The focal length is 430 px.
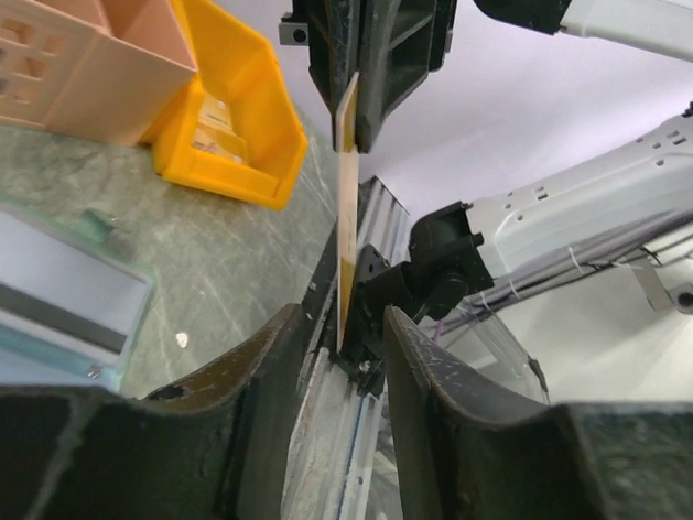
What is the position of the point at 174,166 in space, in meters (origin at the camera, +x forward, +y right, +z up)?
(0.313, -0.125, 0.068)

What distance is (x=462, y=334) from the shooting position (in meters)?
0.79

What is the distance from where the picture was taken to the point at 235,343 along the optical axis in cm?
32.3

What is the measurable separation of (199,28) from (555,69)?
453 millimetres

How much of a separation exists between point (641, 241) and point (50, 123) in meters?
0.75

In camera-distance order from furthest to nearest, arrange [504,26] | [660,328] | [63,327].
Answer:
1. [660,328]
2. [504,26]
3. [63,327]

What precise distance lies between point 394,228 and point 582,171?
33.2cm

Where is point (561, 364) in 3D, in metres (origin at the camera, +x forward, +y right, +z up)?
(1.038, 0.522, -0.253)

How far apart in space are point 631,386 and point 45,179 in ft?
4.01

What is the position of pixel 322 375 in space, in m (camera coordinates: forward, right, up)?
(0.381, -0.021, -0.102)

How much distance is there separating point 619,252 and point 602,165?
38.6 centimetres

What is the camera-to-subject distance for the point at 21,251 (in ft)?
0.72

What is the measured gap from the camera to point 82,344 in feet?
0.74

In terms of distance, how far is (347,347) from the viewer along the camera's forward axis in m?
0.41

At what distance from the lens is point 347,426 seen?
14.68 inches

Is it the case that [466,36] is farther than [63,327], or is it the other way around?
[466,36]

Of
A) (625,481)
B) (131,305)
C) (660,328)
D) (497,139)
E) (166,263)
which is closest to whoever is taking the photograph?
(625,481)

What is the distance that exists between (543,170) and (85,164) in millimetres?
607

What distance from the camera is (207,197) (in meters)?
0.38

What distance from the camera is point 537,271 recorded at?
0.72 m

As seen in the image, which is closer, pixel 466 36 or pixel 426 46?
pixel 426 46

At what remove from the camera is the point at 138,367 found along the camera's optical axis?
0.26 m

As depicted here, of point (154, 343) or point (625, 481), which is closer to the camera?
point (625, 481)
